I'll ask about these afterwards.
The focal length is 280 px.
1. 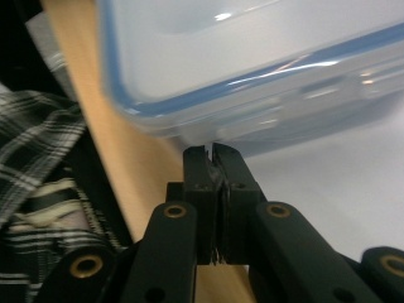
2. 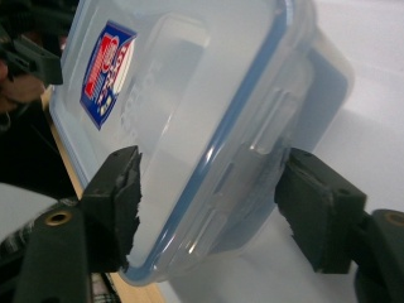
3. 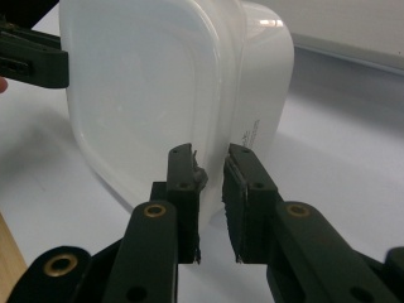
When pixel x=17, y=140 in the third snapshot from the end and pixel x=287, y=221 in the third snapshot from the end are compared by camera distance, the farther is pixel x=17, y=140 in the third snapshot from the end.
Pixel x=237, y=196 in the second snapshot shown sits 8.9cm from the camera.
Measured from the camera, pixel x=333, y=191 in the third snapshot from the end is 12.8cm away.
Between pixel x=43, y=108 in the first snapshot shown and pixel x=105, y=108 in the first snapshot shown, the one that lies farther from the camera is pixel x=43, y=108 in the first snapshot shown.
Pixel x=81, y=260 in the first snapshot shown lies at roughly 5.5cm from the camera.
